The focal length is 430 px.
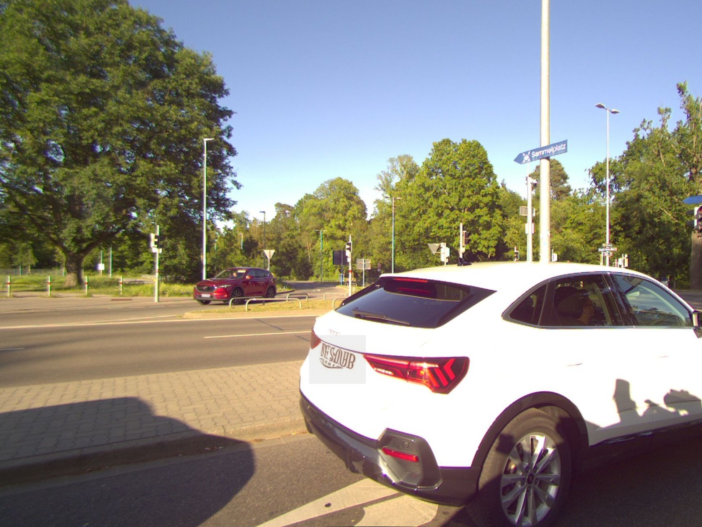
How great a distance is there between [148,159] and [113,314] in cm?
1949

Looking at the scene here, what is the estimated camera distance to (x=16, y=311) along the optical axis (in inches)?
575

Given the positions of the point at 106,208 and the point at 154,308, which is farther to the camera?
the point at 106,208

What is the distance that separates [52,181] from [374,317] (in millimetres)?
34181

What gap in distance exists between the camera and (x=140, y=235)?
1626 inches

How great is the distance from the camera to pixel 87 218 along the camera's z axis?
97.4 ft

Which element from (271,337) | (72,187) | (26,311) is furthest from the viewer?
(72,187)

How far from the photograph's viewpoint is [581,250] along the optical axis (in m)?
57.6

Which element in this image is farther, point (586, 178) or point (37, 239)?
point (586, 178)

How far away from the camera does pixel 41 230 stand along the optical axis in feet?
100

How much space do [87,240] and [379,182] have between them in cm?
5248

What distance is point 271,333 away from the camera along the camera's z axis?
9.36 m

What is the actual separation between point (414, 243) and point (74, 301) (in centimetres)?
5467

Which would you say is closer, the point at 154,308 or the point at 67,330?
the point at 67,330

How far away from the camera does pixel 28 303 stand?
56.8 ft

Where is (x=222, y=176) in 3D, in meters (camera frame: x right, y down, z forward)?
(-10.71, -7.00, 37.04)

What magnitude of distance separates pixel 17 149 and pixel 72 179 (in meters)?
5.17

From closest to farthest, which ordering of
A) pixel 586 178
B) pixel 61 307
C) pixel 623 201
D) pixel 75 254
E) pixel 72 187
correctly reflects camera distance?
pixel 61 307 → pixel 72 187 → pixel 75 254 → pixel 623 201 → pixel 586 178

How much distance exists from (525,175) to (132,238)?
1362 inches

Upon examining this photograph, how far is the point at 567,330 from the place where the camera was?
8.47 ft

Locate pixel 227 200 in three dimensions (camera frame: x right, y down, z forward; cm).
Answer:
(-1099, -543, 3969)

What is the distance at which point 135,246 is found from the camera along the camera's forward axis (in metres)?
40.8

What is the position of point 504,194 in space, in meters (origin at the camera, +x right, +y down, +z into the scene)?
(27.93, -11.98, 76.67)
